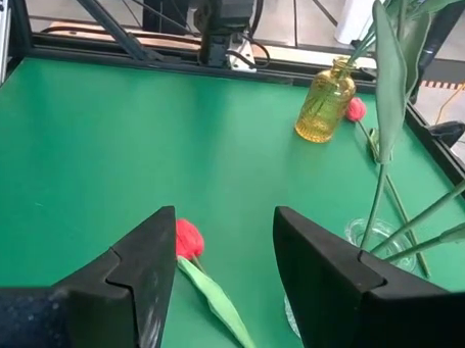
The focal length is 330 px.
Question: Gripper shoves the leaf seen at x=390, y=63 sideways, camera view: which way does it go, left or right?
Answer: Right.

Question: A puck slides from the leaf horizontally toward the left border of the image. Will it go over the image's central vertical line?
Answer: Yes.

